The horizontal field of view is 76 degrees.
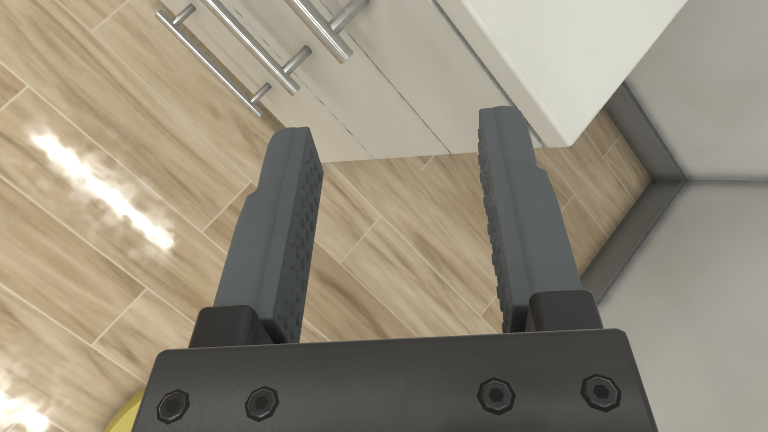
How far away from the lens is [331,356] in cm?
7.1

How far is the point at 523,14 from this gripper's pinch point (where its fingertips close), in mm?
197

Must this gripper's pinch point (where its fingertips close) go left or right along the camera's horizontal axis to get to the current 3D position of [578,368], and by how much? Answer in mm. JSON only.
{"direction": "right", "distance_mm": 22}

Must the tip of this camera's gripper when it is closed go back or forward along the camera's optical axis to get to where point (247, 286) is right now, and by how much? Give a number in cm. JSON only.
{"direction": "back", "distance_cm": 3.6}

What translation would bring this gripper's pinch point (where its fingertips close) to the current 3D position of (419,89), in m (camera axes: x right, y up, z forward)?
(0.024, 0.078, 0.251)

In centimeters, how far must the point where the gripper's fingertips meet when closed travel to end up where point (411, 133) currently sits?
33.5

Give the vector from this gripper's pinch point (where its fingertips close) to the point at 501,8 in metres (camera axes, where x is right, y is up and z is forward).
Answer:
(0.062, 0.097, 0.148)

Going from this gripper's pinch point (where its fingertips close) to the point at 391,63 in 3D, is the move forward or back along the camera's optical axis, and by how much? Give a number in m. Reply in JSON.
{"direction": "forward", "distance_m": 0.249}

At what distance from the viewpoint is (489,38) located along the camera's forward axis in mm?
277

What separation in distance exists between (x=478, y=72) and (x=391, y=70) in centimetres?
9.8

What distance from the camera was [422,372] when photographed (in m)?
0.067

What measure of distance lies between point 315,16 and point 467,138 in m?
0.148

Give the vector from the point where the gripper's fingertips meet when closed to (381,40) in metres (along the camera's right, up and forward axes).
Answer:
(-0.005, 0.109, 0.232)

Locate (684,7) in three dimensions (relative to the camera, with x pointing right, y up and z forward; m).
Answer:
(0.489, 0.339, 0.805)

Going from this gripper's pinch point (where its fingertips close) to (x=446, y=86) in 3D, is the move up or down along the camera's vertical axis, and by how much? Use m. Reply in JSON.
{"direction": "up", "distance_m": 0.072}

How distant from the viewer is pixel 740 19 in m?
0.759

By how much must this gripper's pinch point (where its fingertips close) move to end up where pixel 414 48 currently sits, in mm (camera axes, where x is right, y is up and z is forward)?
(18, 95, 210)

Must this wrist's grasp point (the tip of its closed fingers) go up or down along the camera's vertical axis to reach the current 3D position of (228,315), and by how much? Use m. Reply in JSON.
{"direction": "down", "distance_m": 0.037}

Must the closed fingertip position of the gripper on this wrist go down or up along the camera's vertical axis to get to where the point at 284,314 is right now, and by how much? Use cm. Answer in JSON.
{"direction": "down", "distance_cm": 3.8}
